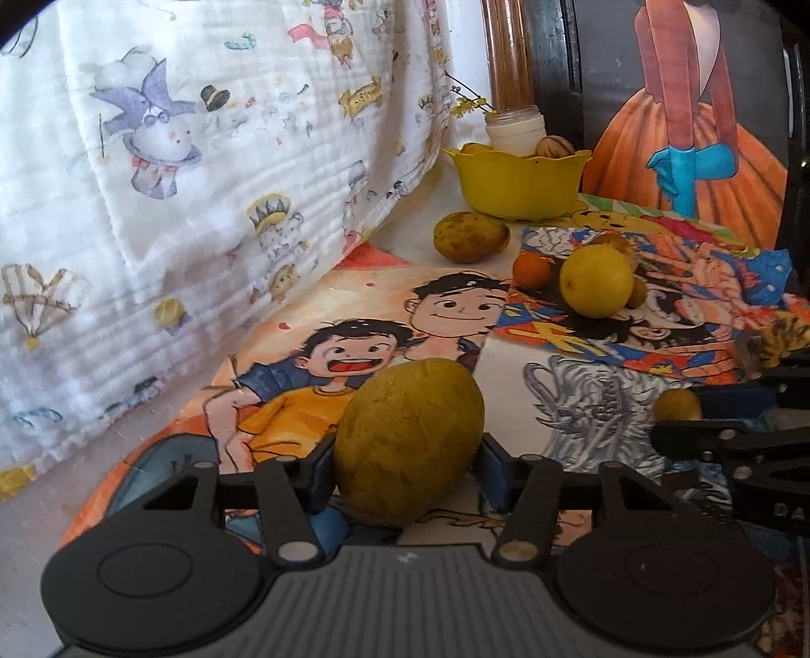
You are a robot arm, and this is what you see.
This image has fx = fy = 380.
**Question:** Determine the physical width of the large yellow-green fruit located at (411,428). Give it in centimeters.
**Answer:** Roughly 4.9 centimeters.

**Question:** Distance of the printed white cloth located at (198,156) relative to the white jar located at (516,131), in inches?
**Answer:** About 16.1 inches, straight-line.

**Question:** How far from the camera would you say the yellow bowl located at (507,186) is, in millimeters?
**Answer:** Roughly 432 millimeters.

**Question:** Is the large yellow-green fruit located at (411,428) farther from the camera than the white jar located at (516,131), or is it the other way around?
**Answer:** The white jar, it's more distant.

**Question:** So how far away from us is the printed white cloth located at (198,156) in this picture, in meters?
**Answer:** 0.135 meters or so.

